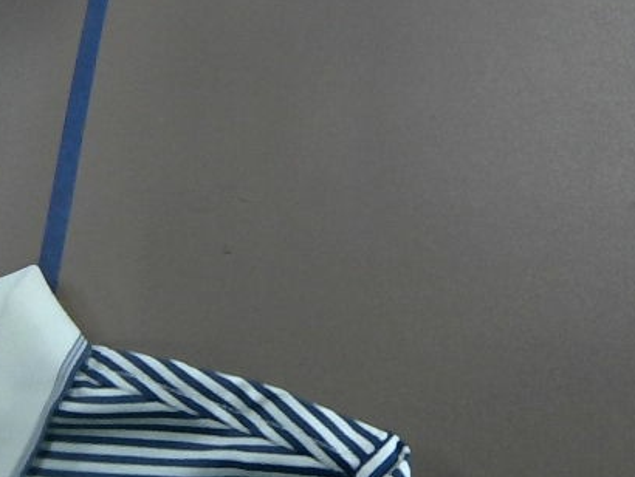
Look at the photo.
- How far is it from point (152, 360) over to point (614, 45) (cm)?
- about 21.0 cm
- Where along the depth axis is point (152, 360), counting from the camera (cm)?
- about 26.4 cm
- Let me know the depth of point (330, 304). I need it in cm.
- about 26.3 cm
- Depth comparison between point (56, 0) and point (505, 67): which is farther?
- point (56, 0)
- What distance separates point (614, 45) from the camera (cm)?
- about 26.8 cm
- What's farther from the viewpoint: point (113, 126) or point (598, 205)?
- point (113, 126)
